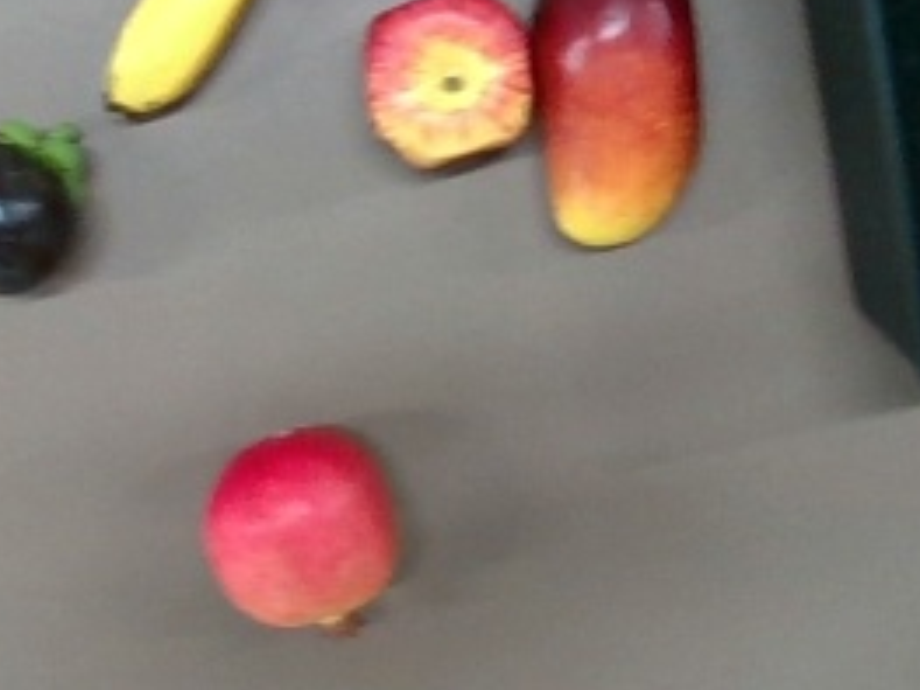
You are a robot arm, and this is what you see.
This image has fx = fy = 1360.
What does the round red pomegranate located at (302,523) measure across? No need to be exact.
approximately 8 centimetres
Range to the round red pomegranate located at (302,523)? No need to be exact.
approximately 53 centimetres
